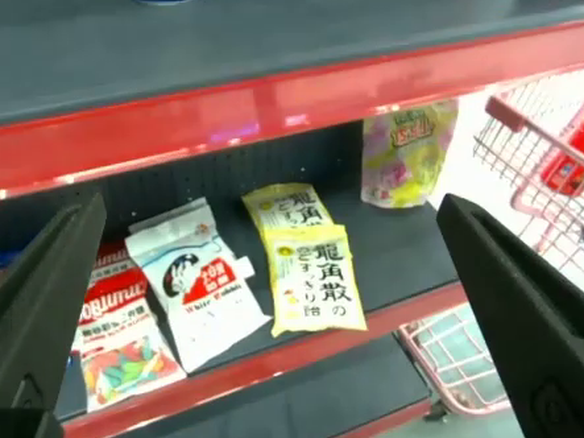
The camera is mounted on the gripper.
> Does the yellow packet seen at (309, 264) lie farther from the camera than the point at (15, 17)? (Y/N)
Y
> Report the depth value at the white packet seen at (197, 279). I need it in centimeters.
61.5 centimeters
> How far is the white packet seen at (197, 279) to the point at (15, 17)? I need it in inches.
15.3 inches
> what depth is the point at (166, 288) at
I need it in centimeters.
59.7 centimeters
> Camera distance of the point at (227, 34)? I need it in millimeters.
323 millimeters
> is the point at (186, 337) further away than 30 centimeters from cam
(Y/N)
Y
